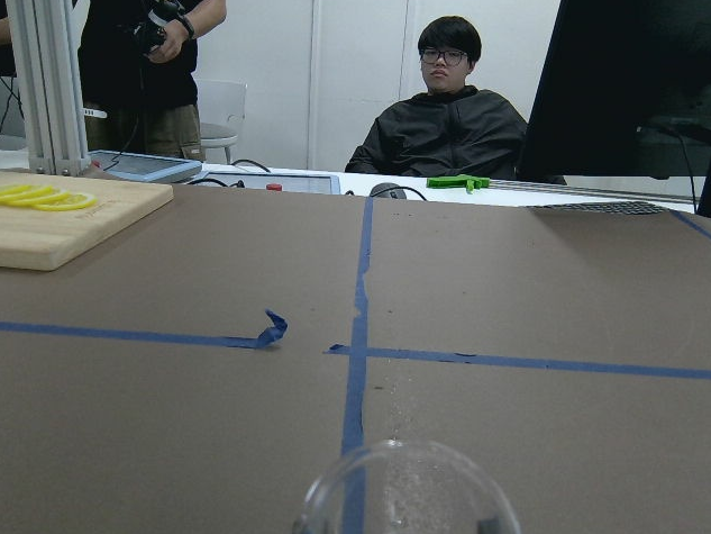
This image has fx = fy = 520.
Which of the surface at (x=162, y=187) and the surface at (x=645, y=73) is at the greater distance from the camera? The surface at (x=645, y=73)
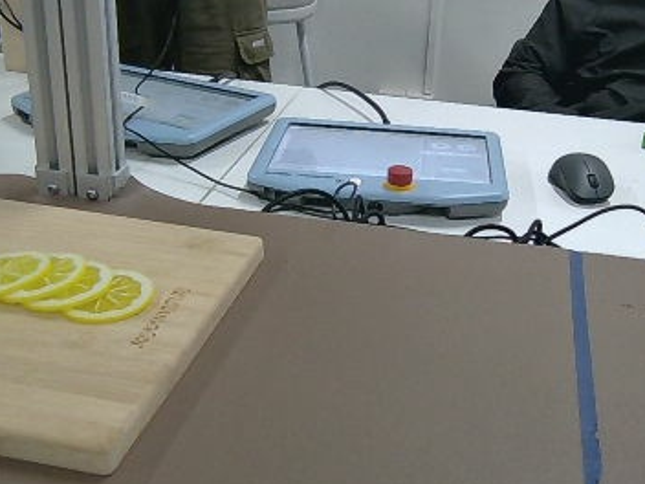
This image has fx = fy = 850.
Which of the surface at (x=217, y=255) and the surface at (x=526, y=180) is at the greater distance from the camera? The surface at (x=526, y=180)
